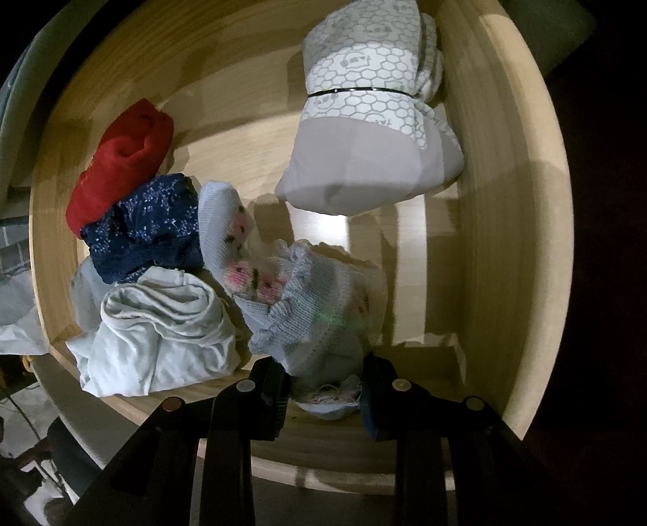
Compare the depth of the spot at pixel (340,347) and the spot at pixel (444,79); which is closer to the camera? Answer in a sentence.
Measured from the camera, the closer of the spot at pixel (340,347) and the spot at pixel (444,79) is the spot at pixel (340,347).
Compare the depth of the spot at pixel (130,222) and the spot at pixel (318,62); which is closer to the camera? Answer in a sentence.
Measured from the camera, the closer of the spot at pixel (130,222) and the spot at pixel (318,62) is the spot at pixel (318,62).
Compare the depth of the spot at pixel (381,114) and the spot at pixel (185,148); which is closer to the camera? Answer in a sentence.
Measured from the camera, the closer of the spot at pixel (381,114) and the spot at pixel (185,148) is the spot at pixel (381,114).
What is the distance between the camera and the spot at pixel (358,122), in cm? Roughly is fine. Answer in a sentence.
Along the camera's viewing axis, the spot at pixel (358,122) is 19 centimetres out.
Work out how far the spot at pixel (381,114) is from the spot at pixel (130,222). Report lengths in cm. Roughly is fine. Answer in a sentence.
The direct distance between the spot at pixel (381,114) and the spot at pixel (130,222) works out to 35 centimetres.
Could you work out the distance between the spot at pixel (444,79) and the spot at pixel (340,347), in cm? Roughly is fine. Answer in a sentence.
The 3D distance between the spot at pixel (444,79) and the spot at pixel (340,347) comes to 32 centimetres.
